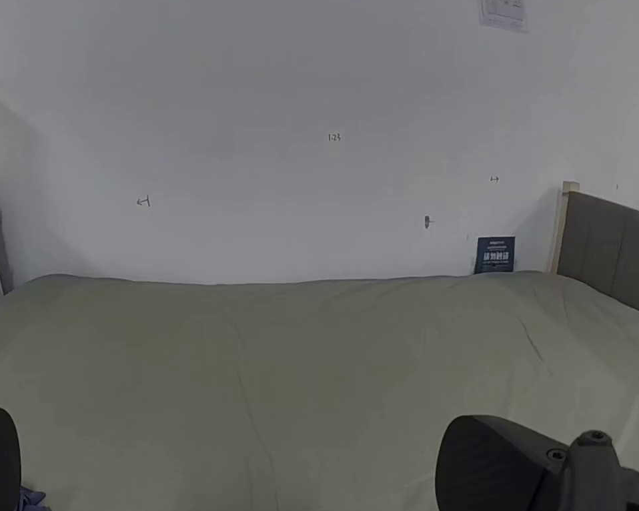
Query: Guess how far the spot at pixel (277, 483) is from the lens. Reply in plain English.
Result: It's roughly 48.0 cm from the lens.
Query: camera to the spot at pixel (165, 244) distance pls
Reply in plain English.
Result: It's 121.5 cm away.
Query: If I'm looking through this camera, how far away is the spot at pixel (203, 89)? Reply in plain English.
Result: Looks like 108.7 cm.
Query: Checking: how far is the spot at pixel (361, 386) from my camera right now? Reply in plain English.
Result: Roughly 71.1 cm.
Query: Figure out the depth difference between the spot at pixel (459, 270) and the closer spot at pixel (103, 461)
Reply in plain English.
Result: Just about 94.0 cm.
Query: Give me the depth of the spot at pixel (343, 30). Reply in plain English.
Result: 109.4 cm or so.
